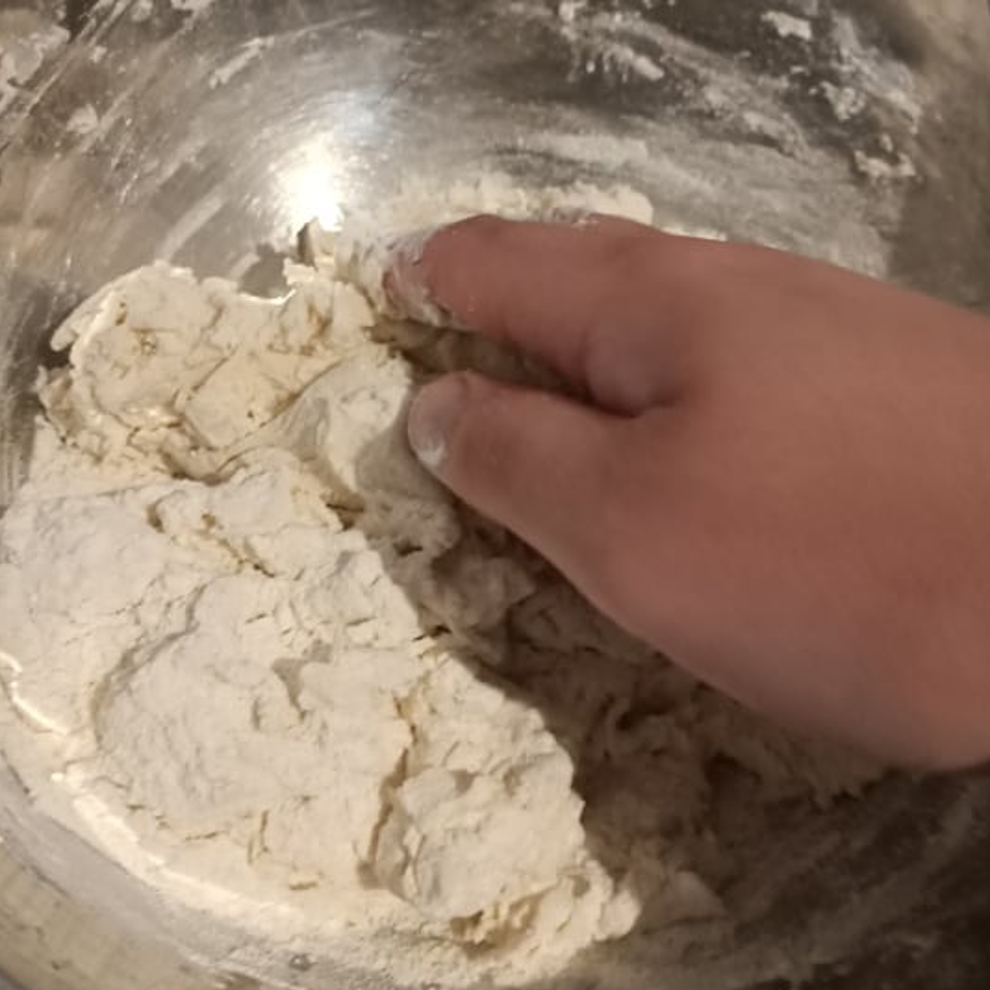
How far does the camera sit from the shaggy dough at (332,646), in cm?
45.2 cm.

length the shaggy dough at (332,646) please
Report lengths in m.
0.200 m.

